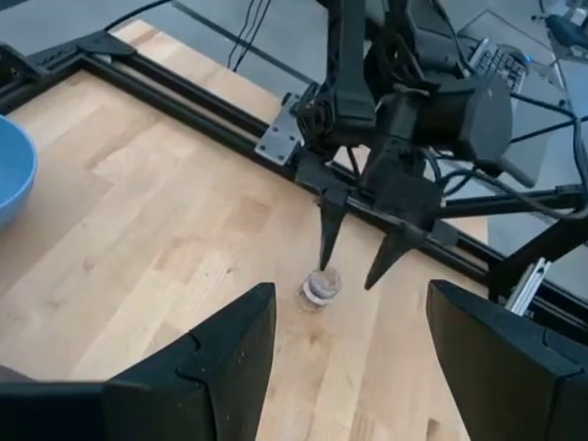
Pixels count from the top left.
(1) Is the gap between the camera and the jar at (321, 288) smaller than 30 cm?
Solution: no
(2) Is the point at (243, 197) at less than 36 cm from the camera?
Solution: no
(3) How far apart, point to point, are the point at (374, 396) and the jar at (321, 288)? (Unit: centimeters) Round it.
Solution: Roughly 14 cm in a straight line.
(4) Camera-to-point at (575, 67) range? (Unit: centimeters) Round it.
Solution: About 347 cm from the camera.
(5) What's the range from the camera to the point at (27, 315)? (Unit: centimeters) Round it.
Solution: It's roughly 38 cm from the lens.
